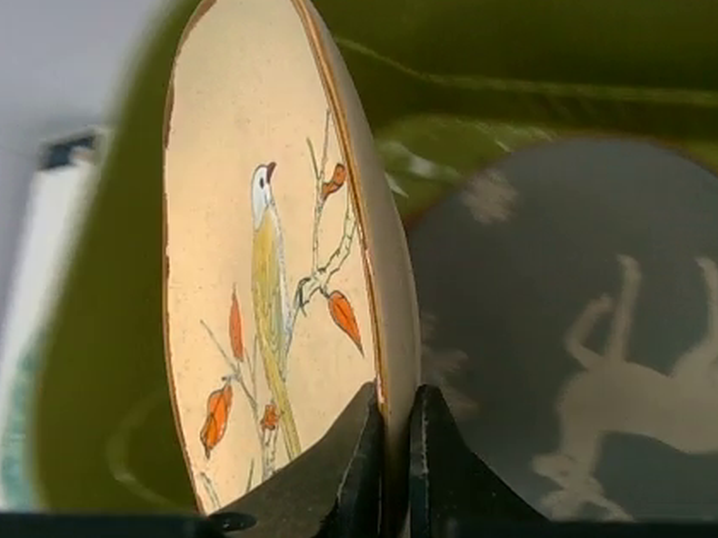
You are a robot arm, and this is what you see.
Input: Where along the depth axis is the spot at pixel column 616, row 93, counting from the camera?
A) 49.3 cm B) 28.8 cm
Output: B
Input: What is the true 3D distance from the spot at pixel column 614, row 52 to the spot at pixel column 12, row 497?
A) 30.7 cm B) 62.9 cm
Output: B
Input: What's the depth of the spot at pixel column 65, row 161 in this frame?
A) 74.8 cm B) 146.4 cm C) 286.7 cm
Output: A
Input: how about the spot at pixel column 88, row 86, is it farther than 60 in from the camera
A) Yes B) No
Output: B
